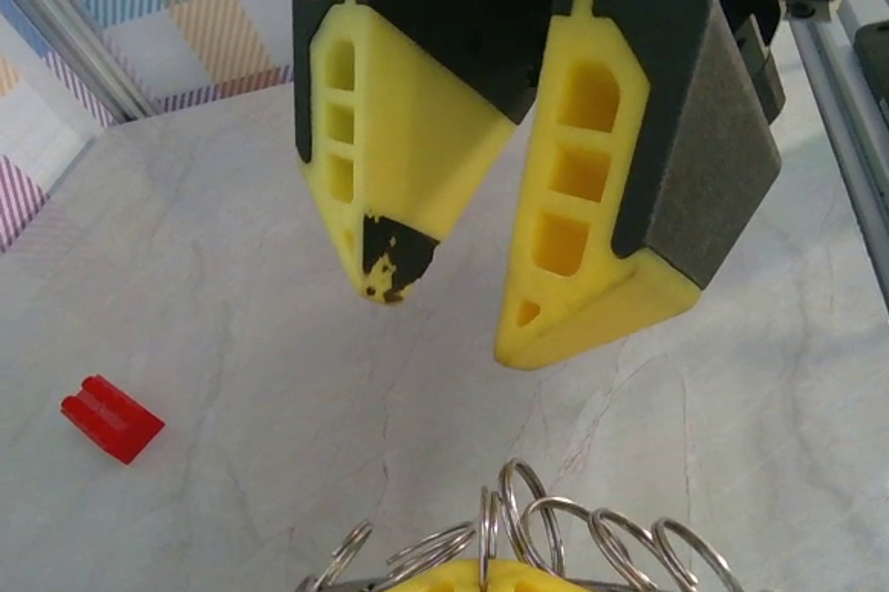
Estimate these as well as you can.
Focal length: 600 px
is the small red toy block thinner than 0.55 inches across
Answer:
No.
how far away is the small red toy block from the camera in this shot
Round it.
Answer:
~14 inches.
